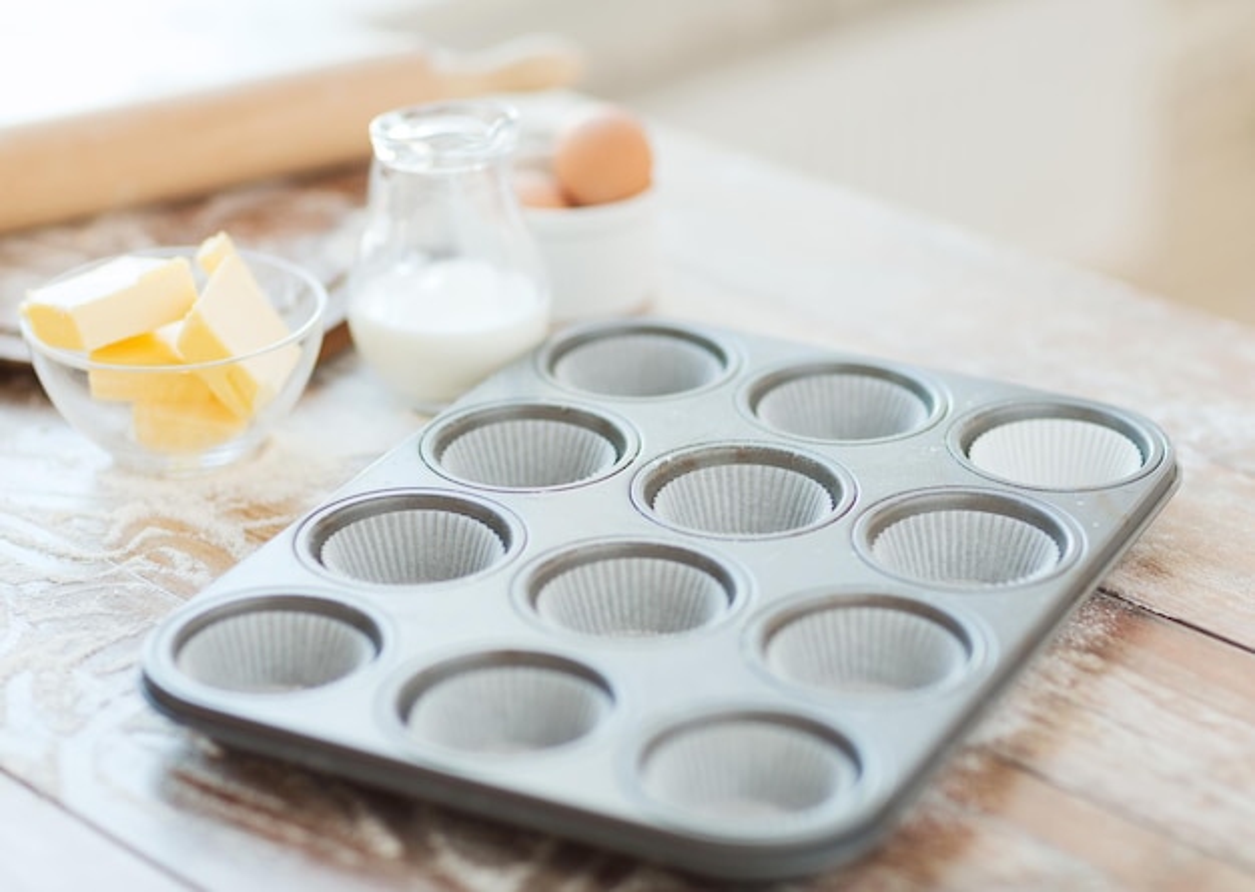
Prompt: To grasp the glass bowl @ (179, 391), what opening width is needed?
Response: 10.6 centimetres.

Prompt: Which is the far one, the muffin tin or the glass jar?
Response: The glass jar.

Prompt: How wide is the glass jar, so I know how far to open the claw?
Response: 7.6 centimetres.

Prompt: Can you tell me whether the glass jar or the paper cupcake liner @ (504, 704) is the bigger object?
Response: The glass jar.

